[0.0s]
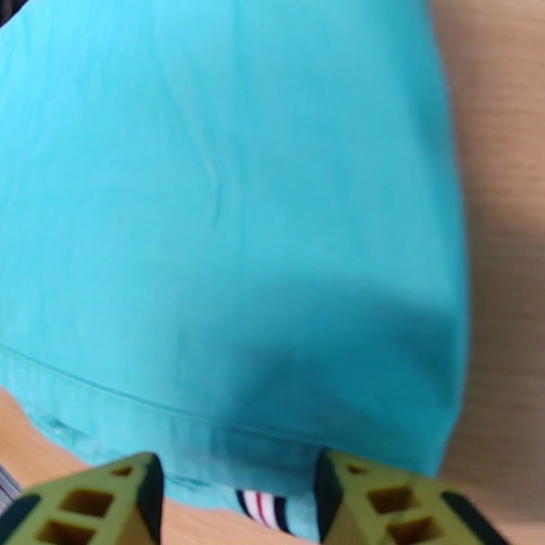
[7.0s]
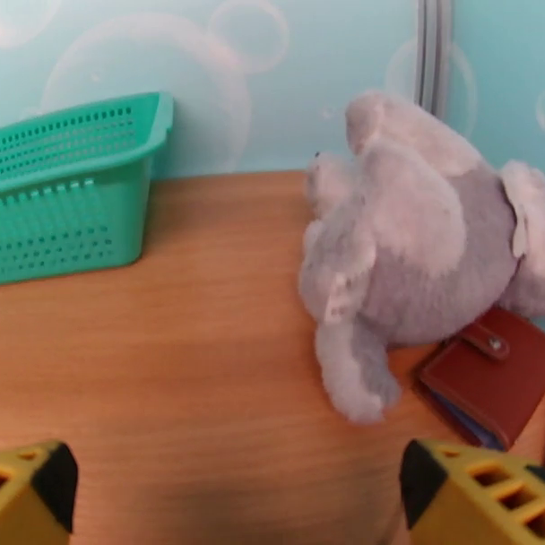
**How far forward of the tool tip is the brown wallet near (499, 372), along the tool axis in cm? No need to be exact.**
Estimated 7 cm.

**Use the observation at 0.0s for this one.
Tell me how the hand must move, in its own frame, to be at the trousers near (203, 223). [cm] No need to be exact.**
Looks like 2 cm to the left, 4 cm up and 7 cm forward.

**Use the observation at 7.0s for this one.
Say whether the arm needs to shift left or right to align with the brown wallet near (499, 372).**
Confirmed: right.

